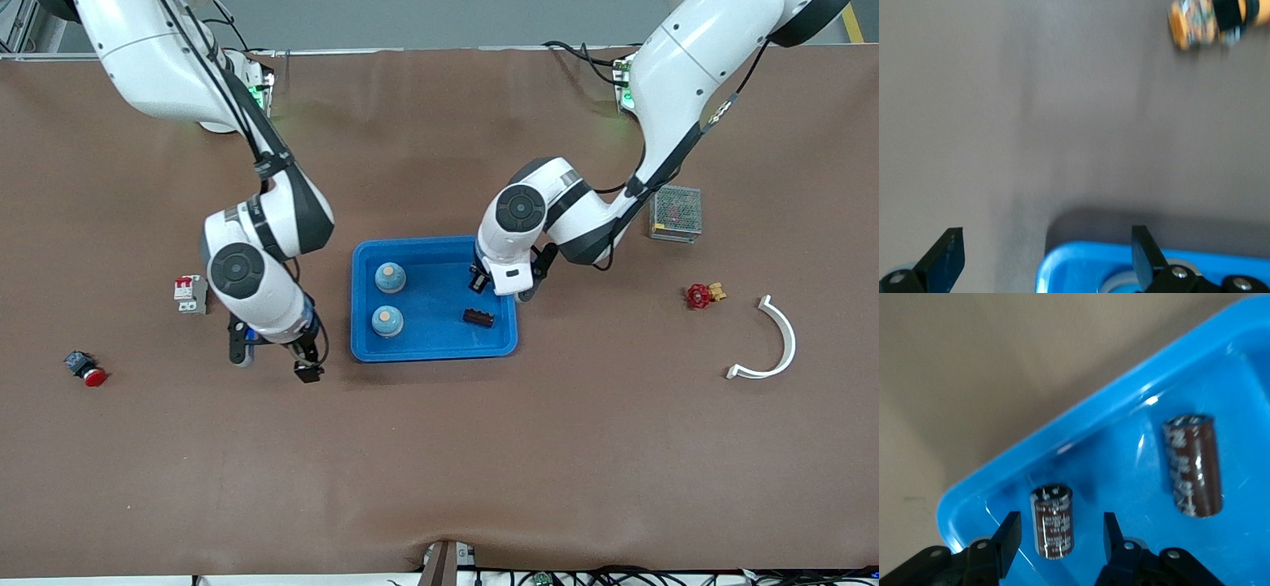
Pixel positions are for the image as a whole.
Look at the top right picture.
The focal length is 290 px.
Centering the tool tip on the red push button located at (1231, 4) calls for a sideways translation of 12.4 centimeters right.
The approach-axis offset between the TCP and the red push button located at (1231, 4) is 4.5 centimeters.
